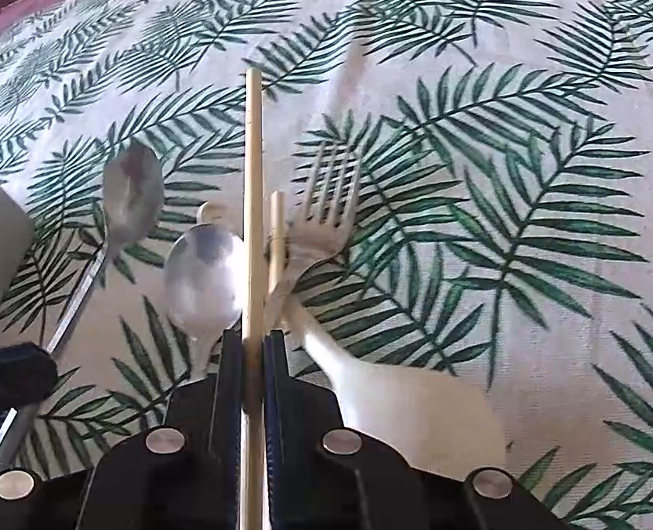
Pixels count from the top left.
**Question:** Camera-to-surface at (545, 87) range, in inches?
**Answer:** I'd estimate 9.4 inches.

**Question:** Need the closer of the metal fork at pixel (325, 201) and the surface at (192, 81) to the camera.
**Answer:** The metal fork at pixel (325, 201) is closest.

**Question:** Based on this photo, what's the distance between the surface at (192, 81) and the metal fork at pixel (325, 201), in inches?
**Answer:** It comes to 6.7 inches.

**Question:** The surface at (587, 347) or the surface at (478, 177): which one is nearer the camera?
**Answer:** The surface at (587, 347) is nearer the lens.

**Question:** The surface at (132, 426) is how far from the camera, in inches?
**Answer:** 7.2 inches or so.

